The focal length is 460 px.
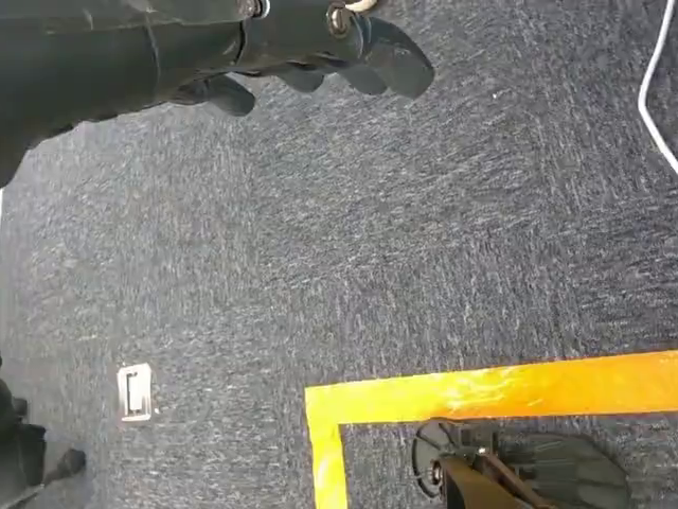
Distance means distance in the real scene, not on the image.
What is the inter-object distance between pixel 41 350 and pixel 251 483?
0.805 meters

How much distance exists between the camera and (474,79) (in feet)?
2.119

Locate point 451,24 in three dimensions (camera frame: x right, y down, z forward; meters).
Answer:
(0.168, -0.342, 0.679)

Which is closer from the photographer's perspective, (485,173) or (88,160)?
(485,173)

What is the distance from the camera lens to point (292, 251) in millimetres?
770

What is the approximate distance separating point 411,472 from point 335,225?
37.6cm

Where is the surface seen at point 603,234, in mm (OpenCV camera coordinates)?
(306, -23, 531)

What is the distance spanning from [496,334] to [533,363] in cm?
5.4

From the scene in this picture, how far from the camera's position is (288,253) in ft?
2.543

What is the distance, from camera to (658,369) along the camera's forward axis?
48.2cm

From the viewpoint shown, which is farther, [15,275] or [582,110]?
[15,275]

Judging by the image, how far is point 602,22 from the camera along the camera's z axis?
569 millimetres

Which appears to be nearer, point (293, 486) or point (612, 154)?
point (612, 154)

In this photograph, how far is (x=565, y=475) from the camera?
1.648ft

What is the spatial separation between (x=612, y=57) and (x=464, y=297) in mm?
343

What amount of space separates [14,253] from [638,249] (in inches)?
62.41

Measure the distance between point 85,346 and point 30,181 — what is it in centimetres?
61.6

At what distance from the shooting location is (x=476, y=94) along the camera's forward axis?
641 millimetres

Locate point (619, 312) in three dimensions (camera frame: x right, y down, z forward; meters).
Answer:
(0.312, 0.065, 0.510)

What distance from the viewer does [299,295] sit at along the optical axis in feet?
2.469

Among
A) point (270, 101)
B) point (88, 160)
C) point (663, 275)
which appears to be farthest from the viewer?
point (88, 160)

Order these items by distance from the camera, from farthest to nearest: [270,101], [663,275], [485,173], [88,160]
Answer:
1. [88,160]
2. [270,101]
3. [485,173]
4. [663,275]

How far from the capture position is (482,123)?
62.9cm
